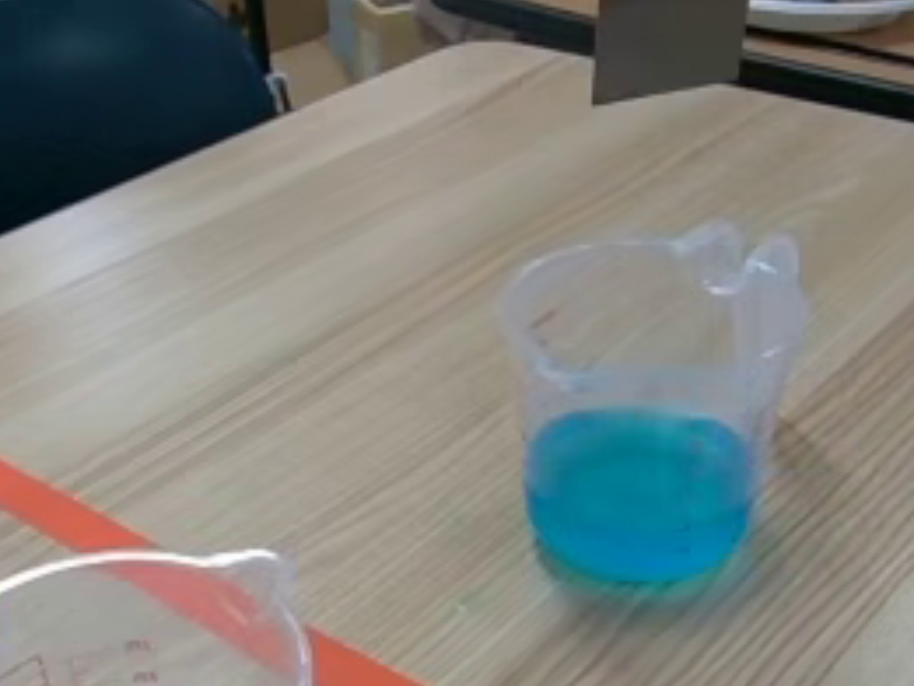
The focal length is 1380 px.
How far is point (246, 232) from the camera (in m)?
0.68
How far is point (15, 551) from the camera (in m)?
0.48
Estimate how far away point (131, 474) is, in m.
0.51
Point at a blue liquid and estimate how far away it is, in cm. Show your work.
Pixel: (639, 491)
Opposite edges: (530, 495), (751, 495)
Size in the image = 751 - 530 = 221 px
Real size ~ 7.0 cm
Depth = focal length * real size / size in the image = 1380 * 7.0 / 221 = 43.7 cm
